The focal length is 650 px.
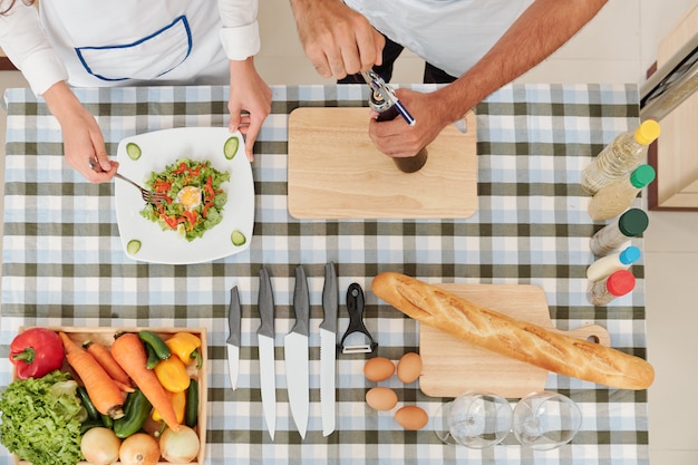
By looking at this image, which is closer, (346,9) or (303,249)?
(346,9)

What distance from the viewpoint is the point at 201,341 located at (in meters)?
1.20

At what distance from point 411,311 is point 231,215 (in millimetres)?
393

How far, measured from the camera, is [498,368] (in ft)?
4.04

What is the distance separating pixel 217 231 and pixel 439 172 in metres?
0.45

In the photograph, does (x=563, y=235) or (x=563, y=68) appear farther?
(x=563, y=68)

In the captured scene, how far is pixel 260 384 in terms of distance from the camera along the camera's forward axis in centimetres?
126

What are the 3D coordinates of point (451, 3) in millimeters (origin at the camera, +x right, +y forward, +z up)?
(194, 1230, 435)

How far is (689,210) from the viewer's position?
2.04 m

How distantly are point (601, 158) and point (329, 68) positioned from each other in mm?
549

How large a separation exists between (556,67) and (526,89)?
93cm

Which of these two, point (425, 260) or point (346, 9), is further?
point (425, 260)

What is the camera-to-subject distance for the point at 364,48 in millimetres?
965

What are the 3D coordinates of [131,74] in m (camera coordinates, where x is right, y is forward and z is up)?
(-0.44, 1.29, 0.32)

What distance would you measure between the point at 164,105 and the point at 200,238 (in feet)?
0.93

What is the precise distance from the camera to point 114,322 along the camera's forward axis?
128 centimetres

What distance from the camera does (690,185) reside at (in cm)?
181

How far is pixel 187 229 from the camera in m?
1.23

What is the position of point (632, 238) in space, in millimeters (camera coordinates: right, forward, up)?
(553, 1262, -11)

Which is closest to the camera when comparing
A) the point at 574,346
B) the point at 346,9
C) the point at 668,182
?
the point at 346,9

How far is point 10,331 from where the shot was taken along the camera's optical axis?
4.14 ft

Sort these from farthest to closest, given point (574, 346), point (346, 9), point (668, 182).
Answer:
1. point (668, 182)
2. point (574, 346)
3. point (346, 9)

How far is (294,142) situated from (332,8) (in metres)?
0.34
